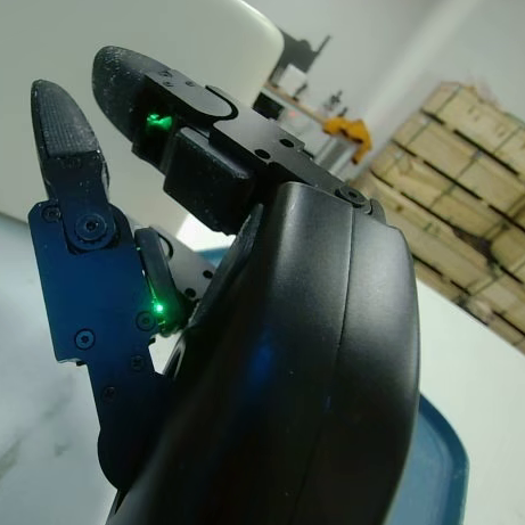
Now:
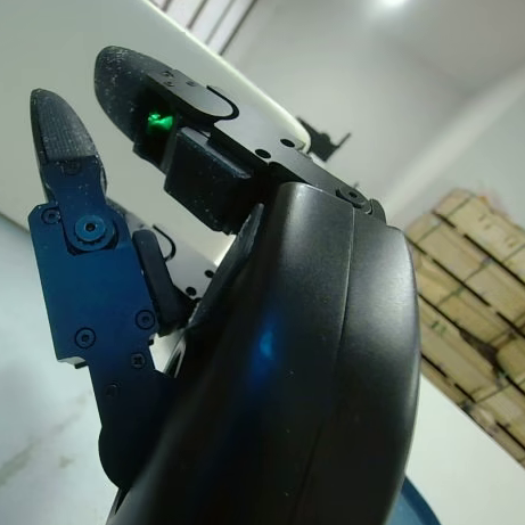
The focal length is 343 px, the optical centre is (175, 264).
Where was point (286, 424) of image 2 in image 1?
on the gripper
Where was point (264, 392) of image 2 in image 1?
on the gripper
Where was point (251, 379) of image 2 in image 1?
on the gripper
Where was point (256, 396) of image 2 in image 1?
on the gripper
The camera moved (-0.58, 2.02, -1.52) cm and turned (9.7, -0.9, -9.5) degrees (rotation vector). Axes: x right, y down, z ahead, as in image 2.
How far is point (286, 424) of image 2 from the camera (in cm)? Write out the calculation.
In image 1: it moves with the camera, so can't triangulate
Estimated depth ≈ 5.1 cm
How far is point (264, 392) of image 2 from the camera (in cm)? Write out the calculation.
In image 1: it moves with the camera, so can't triangulate
Estimated depth ≈ 5.3 cm
